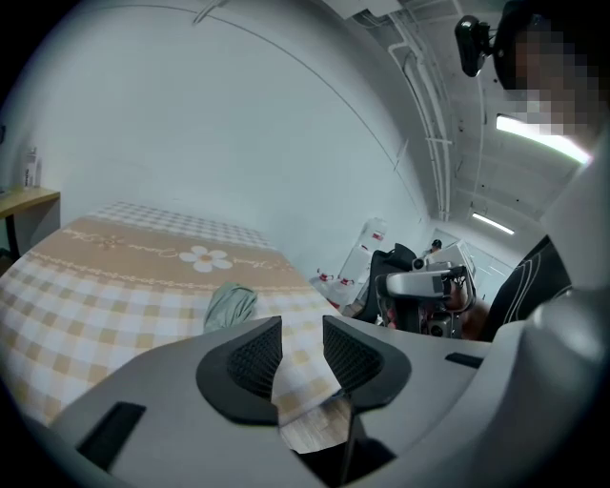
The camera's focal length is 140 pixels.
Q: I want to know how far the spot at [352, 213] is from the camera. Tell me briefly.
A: 5.2 feet, roughly.
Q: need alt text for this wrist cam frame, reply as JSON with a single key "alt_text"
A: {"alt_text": "Fisheye view past a gripper's black ridged fingers toward a crumpled grey-green cloth on a checkered tablecloth, with a white wall behind and robotic equipment to the right."}
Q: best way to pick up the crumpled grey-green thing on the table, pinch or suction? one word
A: Pinch
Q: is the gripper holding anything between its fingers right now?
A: No, the gap between the fingers is empty.
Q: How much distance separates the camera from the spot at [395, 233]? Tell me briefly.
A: Maybe 7.9 feet.
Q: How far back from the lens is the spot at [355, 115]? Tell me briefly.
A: Approximately 3.6 feet.
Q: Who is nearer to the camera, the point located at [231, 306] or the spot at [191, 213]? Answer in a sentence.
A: It looks like the point located at [231, 306] is nearer.
